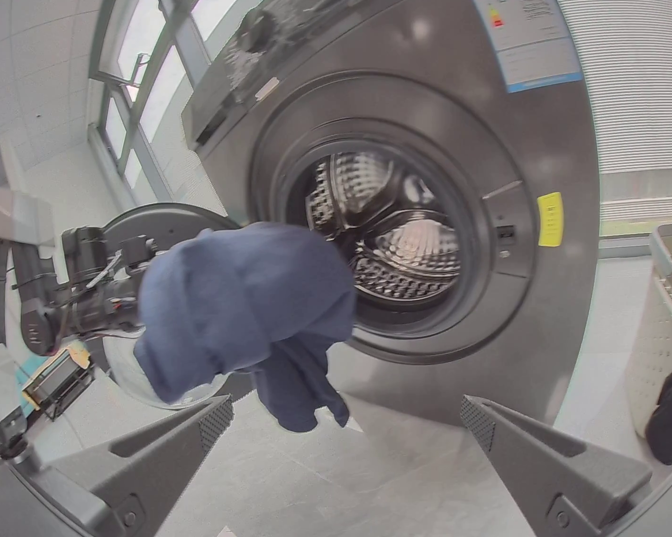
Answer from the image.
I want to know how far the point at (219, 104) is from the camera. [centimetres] approx. 31.7 cm
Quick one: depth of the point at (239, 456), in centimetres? approx. 59.4 cm
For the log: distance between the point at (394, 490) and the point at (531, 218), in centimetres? approx. 55.2 cm
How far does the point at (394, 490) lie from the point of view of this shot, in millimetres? approx. 392 mm
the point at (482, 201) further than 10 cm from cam yep
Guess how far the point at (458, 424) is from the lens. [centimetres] approx. 44.7 cm
